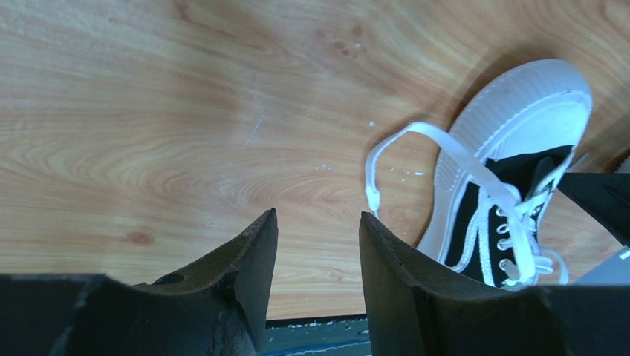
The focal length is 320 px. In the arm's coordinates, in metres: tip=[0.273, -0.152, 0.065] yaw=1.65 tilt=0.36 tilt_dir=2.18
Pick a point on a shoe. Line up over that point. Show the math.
Shoe: at (510, 141)
Where the gripper would land: (288, 149)
Offset right in the picture ~ 0.123 m
Offset up in the picture ~ 0.009 m
Picture right, in the arm's axes = (cos(yaw), sin(yaw)) = (cos(1.65), sin(1.65)) = (-0.079, 0.997)
Picture up, in the arm's axes = (-sin(yaw), cos(yaw)) = (-0.997, -0.079)
Move = offset right * picture right + offset up * picture up = 0.123 * (-0.079, 0.997) + 0.009 * (-0.997, -0.079) = (-0.019, 0.122) m
Goal = tip + move = (0.273, -0.152) + (-0.019, 0.122) = (0.254, -0.030) m
Distance to move = sqrt((-0.019)**2 + 0.122**2) = 0.123 m
Already lined up (within 0.02 m)? 0.123 >= 0.02, so no
